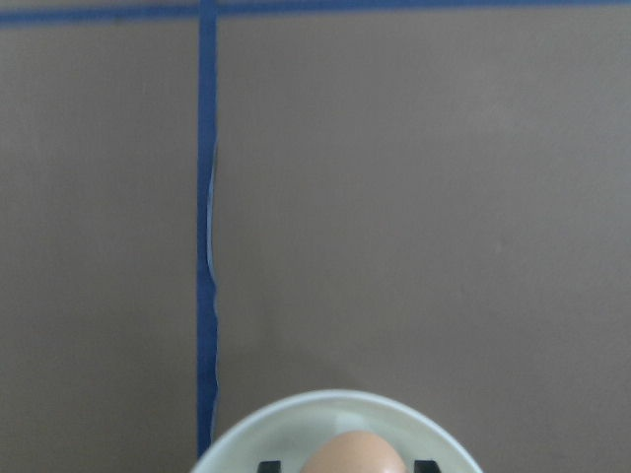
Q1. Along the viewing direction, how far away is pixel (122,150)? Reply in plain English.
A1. Measured from the camera, pixel (122,150) is 23.0 centimetres away.

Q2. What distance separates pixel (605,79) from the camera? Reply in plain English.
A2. The depth of pixel (605,79) is 24.6 centimetres.

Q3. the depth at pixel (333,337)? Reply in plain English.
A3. The estimated depth of pixel (333,337) from the camera is 21.2 centimetres.

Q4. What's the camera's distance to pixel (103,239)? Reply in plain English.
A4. The estimated depth of pixel (103,239) from the camera is 22.0 centimetres.

